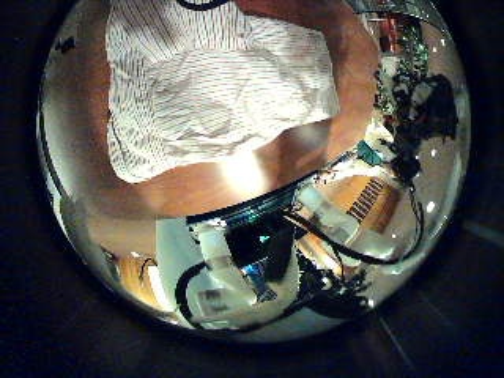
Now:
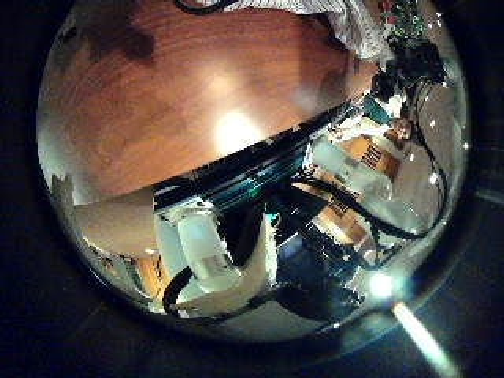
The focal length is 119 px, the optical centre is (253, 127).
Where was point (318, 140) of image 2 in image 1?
[305, 187]
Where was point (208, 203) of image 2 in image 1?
[223, 223]
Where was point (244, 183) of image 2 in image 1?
[249, 212]
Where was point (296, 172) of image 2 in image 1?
[287, 207]
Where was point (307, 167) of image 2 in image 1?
[296, 204]
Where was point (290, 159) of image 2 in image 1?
[282, 199]
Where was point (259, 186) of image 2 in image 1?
[257, 215]
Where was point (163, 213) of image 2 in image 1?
[192, 226]
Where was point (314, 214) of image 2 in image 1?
[295, 239]
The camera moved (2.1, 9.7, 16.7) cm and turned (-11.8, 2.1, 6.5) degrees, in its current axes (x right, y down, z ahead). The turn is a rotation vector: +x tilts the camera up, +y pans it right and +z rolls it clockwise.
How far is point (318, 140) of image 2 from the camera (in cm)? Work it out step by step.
Match in image 1: (305, 187)
Lens distortion: too large to triangulate
Depth ≈ 37.6 cm
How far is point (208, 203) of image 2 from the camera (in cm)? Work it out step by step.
Match in image 1: (223, 223)
Lens distortion: too large to triangulate
Depth ≈ 24.1 cm
